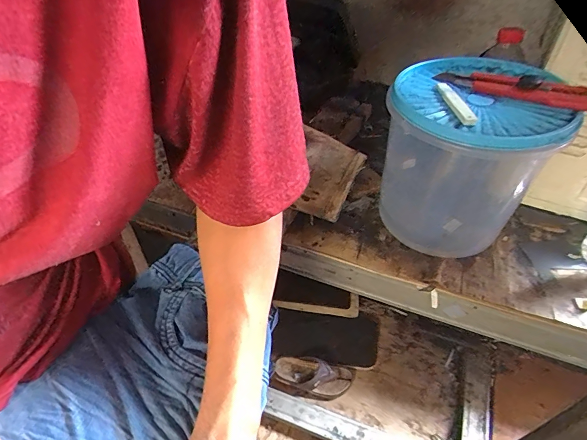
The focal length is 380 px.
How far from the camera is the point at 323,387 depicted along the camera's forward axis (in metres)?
1.149

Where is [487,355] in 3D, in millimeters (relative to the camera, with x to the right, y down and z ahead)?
(643, 450, 1238)

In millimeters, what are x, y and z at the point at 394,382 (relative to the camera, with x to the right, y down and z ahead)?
(324, 521, 1197)

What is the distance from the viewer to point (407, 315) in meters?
1.327

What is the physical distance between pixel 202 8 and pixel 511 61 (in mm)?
411

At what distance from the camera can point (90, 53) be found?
0.190 metres

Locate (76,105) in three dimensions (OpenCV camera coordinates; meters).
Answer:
(-0.119, -0.062, 0.207)

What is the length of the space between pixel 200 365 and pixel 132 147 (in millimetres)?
206

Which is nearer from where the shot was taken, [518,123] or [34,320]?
[34,320]

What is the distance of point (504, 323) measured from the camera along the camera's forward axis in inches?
18.87

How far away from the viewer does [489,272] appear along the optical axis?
487mm

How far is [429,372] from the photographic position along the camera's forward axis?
120.1 cm

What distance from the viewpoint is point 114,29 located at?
7.23 inches

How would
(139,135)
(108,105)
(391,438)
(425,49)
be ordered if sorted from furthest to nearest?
(391,438)
(425,49)
(139,135)
(108,105)

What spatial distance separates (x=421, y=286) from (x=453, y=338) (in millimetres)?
954

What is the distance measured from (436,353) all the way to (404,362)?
108mm

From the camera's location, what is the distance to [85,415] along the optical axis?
12.61 inches

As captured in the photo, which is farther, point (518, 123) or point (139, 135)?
point (518, 123)

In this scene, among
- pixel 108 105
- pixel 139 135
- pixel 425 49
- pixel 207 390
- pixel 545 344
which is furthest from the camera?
pixel 425 49

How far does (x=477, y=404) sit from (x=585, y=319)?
2.670 feet

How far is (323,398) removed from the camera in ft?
3.730

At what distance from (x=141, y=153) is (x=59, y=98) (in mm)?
56

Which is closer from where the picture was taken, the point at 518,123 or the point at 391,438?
the point at 518,123
